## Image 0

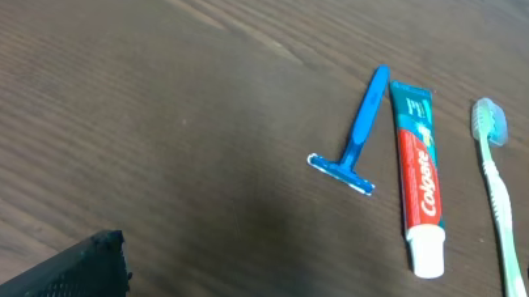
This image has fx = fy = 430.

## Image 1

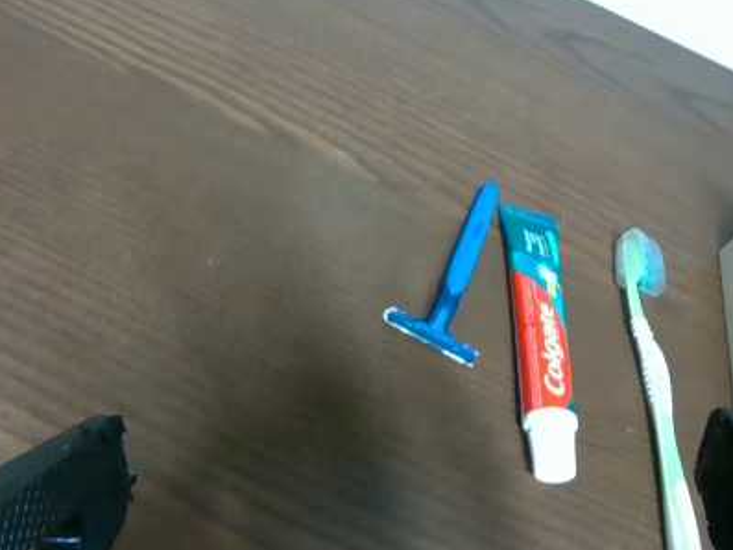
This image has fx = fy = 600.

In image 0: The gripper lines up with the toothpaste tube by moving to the right.
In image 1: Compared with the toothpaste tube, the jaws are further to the left in the image.
